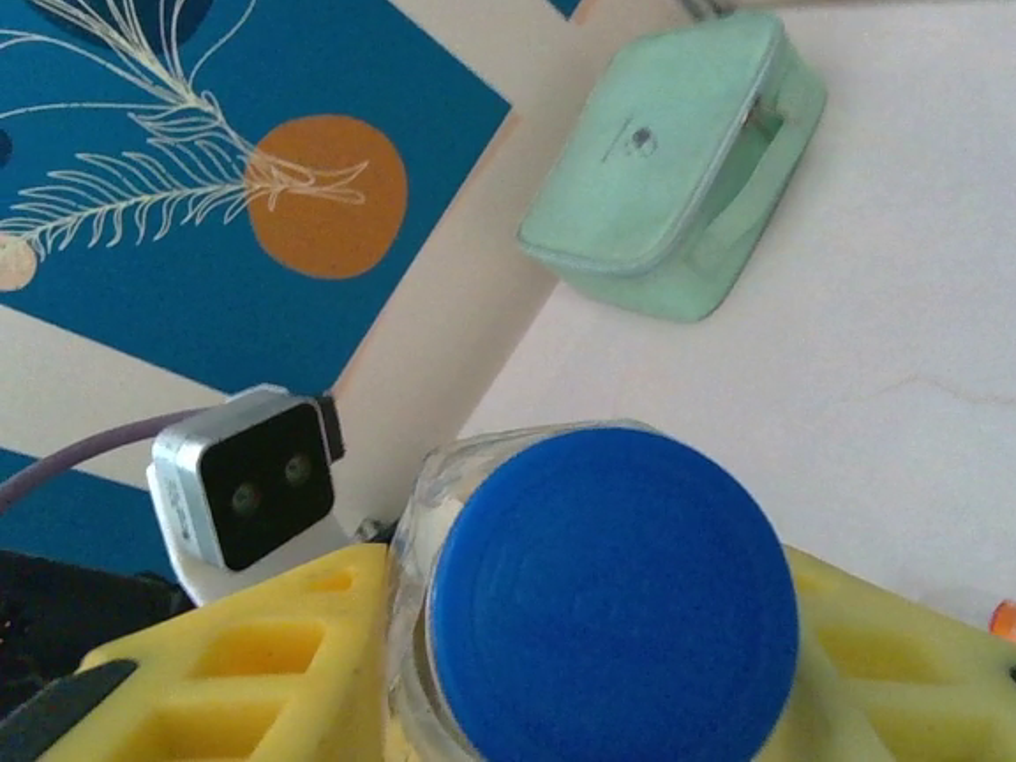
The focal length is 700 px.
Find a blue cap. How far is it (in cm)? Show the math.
Position in the image: (618, 621)
Opposite edges: (431, 595), (794, 595)
Span in the image = 794 - 431 = 363 px
Physical span ≈ 3.2 cm
Distance from the camera = focal length * physical span / span in the image = 700 * 3.2 / 363 = 6.2 cm
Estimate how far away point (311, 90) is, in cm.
64.1
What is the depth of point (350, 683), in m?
0.061
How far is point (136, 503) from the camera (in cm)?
69.1
